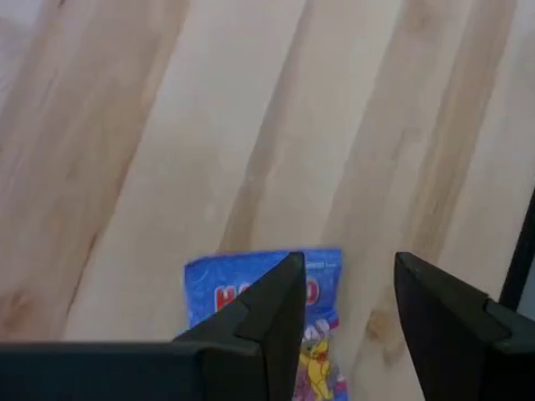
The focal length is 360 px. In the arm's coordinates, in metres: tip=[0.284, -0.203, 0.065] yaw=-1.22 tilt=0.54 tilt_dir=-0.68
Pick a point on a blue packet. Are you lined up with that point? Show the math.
Blue packet: at (222, 274)
Spot straight below the gripper: (276, 234)
Error right in the picture ≈ -0.025 m
Error up in the picture ≈ -0.015 m
Picture right, in the arm's axes = (cos(yaw), sin(yaw)) = (cos(-1.22), sin(-1.22)) = (0.344, -0.939)
Picture up, in the arm's axes = (-sin(yaw), cos(yaw)) = (0.939, 0.344)
Move = error right × picture right + error up × picture up = -0.025 × (0.344, -0.939) + (-0.015) × (0.939, 0.344) = (-0.023, 0.018) m
Target = tip + move = (0.284, -0.203) + (-0.023, 0.018) = (0.261, -0.185) m
Distance to move = √((-0.023)² + 0.018²) = 0.029 m
Lined up (within 0.02 m)? 0.029 ≥ 0.02, so no
